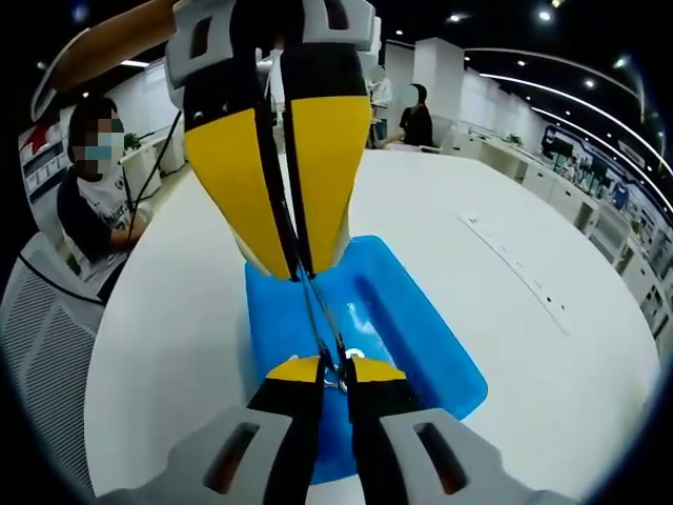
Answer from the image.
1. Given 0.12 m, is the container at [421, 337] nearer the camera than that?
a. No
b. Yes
a
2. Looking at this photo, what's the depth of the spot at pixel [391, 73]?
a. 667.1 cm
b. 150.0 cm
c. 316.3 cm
c
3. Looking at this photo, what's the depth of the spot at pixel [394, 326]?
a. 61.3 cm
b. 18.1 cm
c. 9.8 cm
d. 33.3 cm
b
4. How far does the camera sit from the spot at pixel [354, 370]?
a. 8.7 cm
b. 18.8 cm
a
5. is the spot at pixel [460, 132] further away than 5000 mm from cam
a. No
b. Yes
a
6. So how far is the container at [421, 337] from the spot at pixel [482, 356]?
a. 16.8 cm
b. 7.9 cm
b
